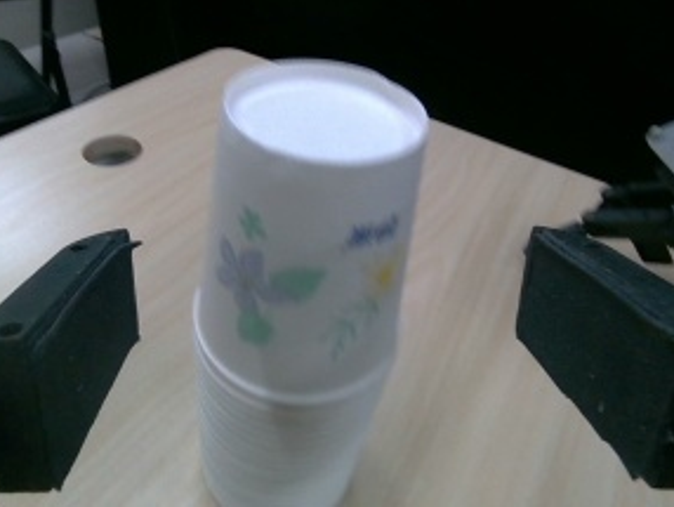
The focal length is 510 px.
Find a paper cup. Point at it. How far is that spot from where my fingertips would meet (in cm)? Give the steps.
Where the fingertips would meet: at (322, 258), depth ≈ 11.4 cm
Paper cup: at (324, 126), depth ≈ 13.7 cm
Ahead = object depth - fingertip depth = 13.7 - 11.4 = 2.3 cm
Right of the fingertips ≈ 0.3 cm
Down from the fingertips ≈ -3.4 cm
Total distance = √(ahead² + right² + down²) = √(2.3² + 0.3² + (-3.4)²) = 4.1 cm
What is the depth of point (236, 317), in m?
0.15
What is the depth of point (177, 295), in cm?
31.9
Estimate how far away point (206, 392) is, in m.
0.18
